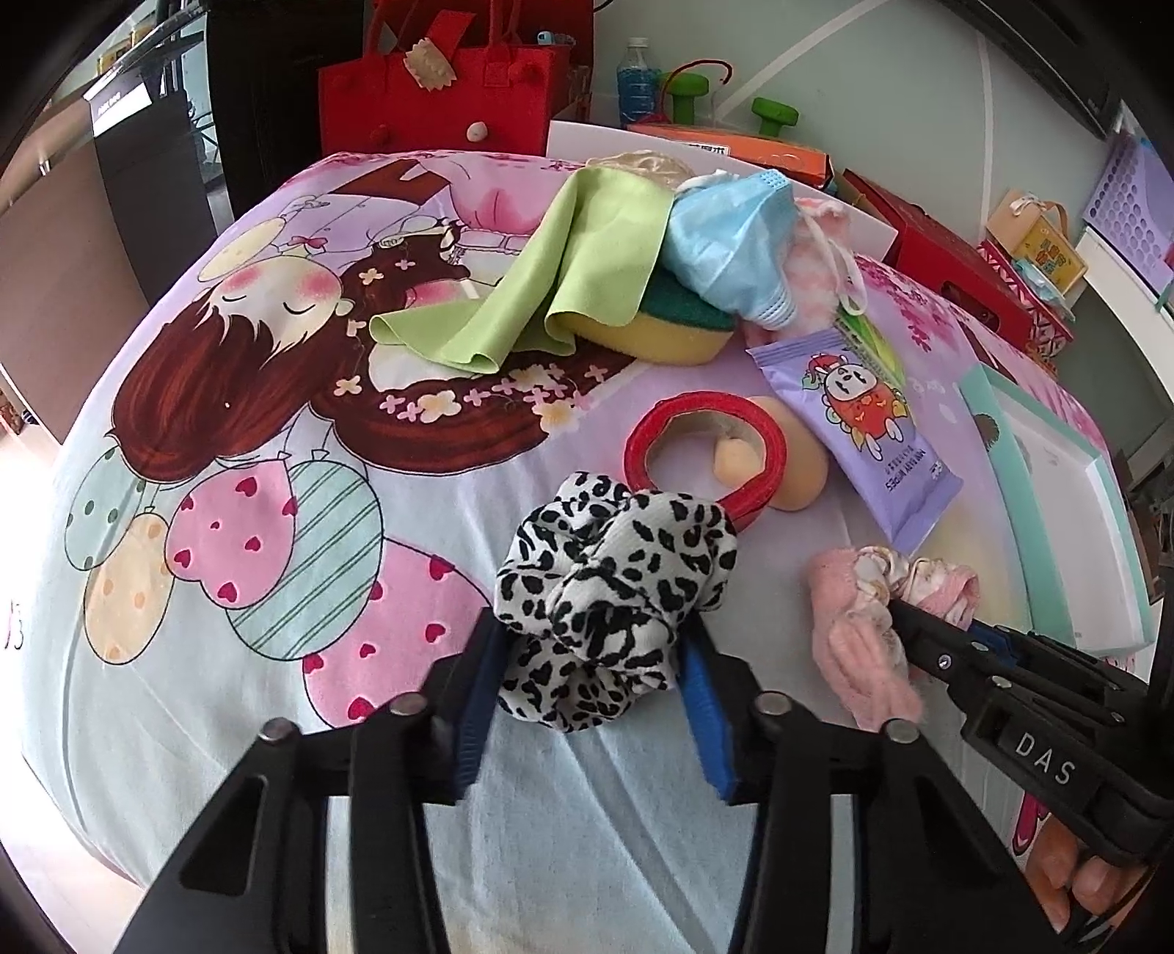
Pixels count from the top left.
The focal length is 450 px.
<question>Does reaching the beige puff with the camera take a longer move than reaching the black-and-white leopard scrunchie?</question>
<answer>yes</answer>
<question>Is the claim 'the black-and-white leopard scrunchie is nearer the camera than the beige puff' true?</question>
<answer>yes</answer>
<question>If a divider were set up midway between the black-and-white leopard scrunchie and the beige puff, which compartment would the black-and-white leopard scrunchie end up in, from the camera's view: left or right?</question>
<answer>left</answer>
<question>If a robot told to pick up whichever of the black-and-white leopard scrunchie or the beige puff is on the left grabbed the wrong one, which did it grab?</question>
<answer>the beige puff</answer>
